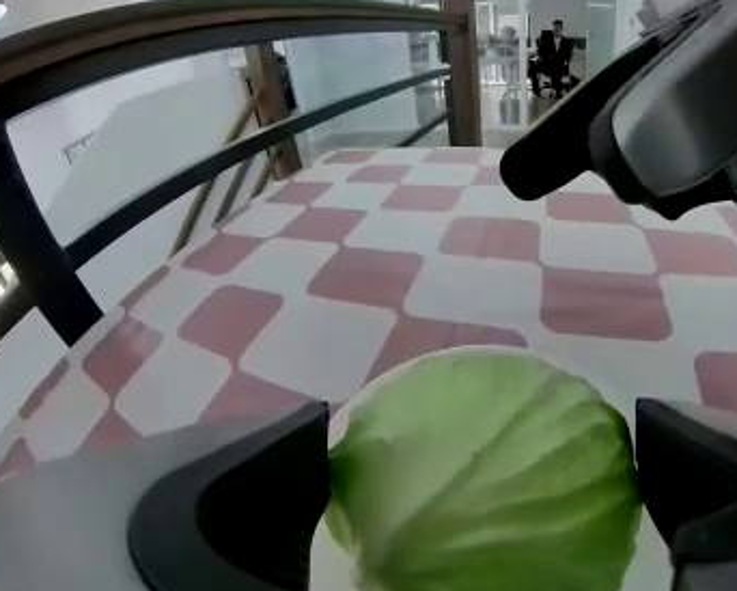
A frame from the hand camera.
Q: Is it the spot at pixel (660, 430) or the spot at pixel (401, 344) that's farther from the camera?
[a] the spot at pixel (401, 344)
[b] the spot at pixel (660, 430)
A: a
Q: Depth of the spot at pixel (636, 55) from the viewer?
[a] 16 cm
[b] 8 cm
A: b
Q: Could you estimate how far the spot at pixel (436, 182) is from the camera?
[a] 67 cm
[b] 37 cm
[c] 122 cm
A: b
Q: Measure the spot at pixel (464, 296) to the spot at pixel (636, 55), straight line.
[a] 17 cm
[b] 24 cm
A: a
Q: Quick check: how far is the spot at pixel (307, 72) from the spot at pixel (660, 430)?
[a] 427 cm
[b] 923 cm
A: a
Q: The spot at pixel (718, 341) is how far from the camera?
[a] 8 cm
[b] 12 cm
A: b
